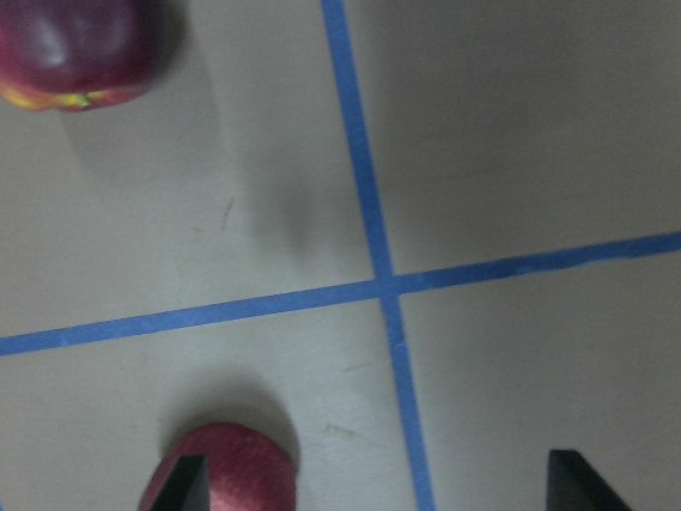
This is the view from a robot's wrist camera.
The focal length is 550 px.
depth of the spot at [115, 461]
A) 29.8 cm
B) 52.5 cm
A) 29.8 cm
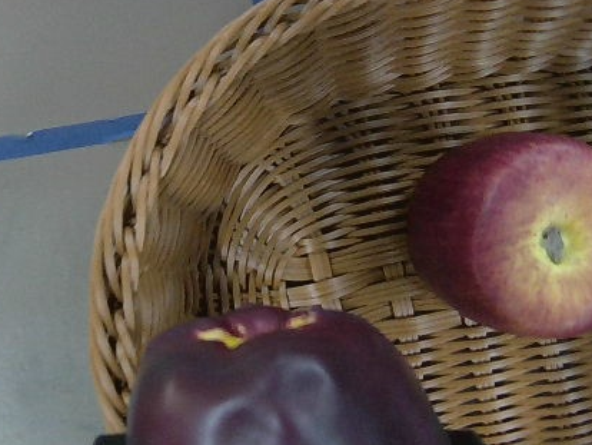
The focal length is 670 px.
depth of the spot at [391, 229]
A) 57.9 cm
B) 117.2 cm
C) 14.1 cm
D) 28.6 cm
D) 28.6 cm
